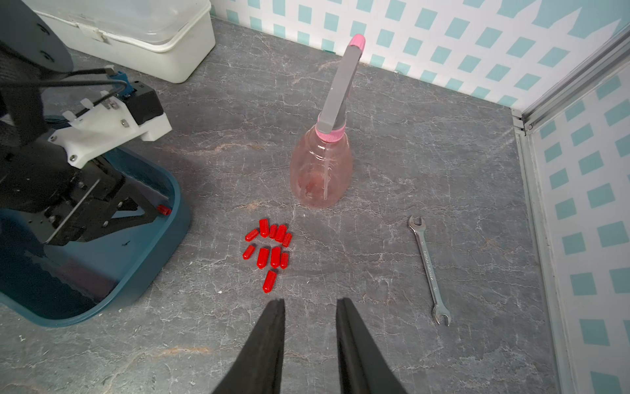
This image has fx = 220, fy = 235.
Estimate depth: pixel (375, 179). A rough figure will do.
roughly 14 inches
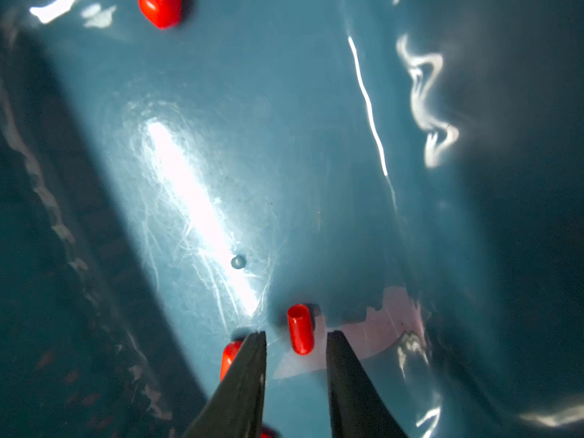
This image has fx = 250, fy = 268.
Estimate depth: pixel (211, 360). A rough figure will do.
roughly 5 inches
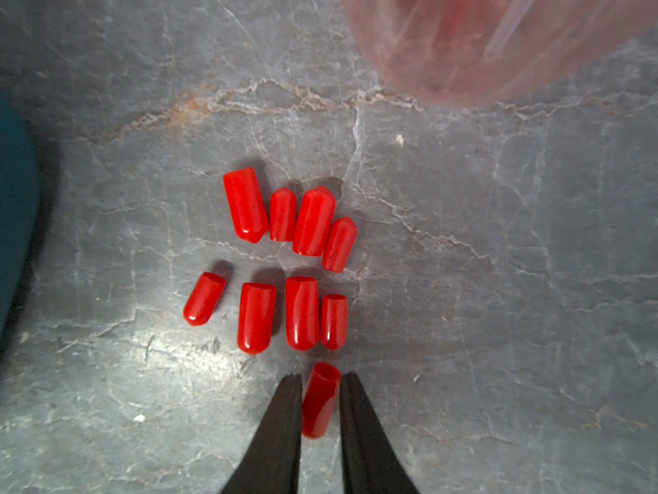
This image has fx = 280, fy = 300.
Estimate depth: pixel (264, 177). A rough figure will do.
roughly 4 inches
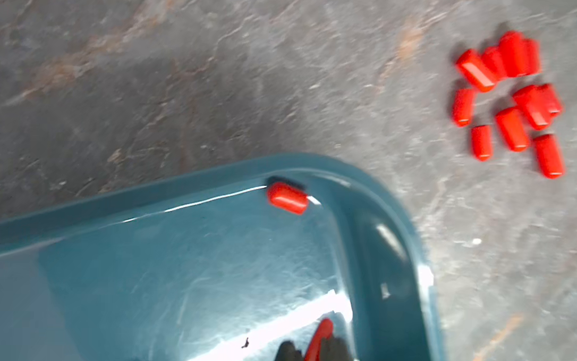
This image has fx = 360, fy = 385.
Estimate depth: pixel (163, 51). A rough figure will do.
roughly 6 inches
